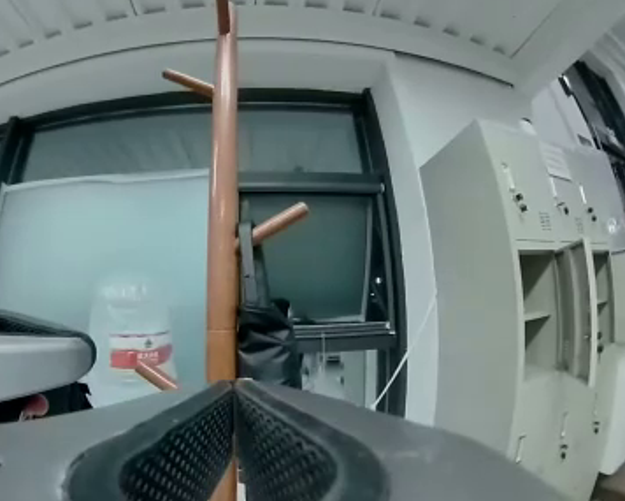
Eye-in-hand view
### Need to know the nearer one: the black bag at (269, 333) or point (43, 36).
black bag at (269, 333)

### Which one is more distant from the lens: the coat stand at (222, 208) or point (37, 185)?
point (37, 185)

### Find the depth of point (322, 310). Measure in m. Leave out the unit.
1.622

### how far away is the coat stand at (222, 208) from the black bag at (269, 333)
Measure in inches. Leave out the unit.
5.4

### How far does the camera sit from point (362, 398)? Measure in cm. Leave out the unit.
184.9

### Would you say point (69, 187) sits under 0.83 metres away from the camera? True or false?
False.

